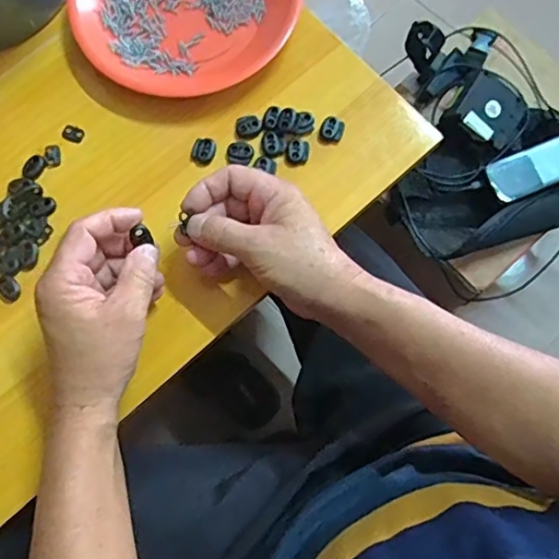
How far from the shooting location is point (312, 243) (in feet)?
1.290

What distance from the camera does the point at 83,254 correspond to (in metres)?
0.385

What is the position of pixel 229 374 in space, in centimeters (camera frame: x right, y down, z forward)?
(-8.0, 15.1, 92.8)

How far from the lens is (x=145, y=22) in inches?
20.23

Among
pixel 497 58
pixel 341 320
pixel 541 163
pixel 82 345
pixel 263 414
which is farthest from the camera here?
pixel 263 414

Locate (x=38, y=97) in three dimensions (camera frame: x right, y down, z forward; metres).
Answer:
(-0.210, -0.158, 0.507)

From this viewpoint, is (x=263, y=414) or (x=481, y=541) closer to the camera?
(x=481, y=541)

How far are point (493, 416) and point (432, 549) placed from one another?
3.72 inches

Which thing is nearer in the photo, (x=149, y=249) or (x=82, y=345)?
(x=82, y=345)

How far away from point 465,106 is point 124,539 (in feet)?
2.017

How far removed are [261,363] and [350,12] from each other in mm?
583

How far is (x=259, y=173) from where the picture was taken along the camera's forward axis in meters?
0.414

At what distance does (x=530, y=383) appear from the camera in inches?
14.86

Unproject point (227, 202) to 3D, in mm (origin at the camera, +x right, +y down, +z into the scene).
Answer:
(-38, -56, 430)

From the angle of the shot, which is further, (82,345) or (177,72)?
(177,72)

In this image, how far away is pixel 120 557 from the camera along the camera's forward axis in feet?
1.215

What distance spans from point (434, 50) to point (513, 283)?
44.8 cm

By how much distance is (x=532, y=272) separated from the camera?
40.26 inches

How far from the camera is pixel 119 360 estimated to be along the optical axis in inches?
14.80

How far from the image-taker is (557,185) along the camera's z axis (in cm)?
72.6

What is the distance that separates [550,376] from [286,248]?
18.7 cm

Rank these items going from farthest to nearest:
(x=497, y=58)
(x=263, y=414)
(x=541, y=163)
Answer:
(x=263, y=414), (x=497, y=58), (x=541, y=163)

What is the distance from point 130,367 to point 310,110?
0.259 metres
